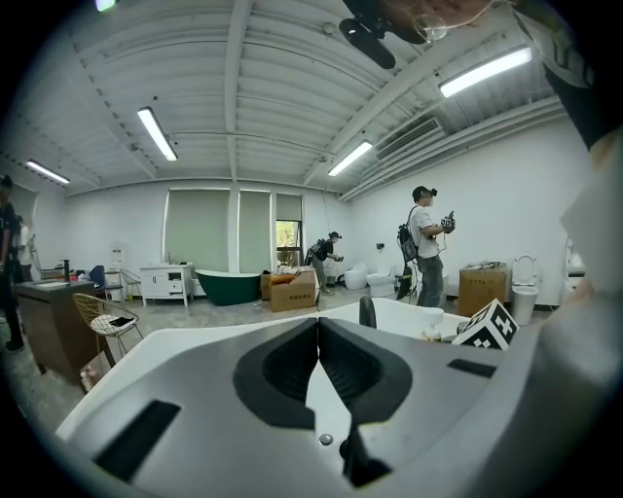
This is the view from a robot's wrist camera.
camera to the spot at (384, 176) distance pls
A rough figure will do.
Somewhere near 2.6 meters.
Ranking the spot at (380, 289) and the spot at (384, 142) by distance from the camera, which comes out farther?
Probably the spot at (380, 289).
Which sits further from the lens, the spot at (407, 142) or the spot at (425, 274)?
Looks like the spot at (407, 142).
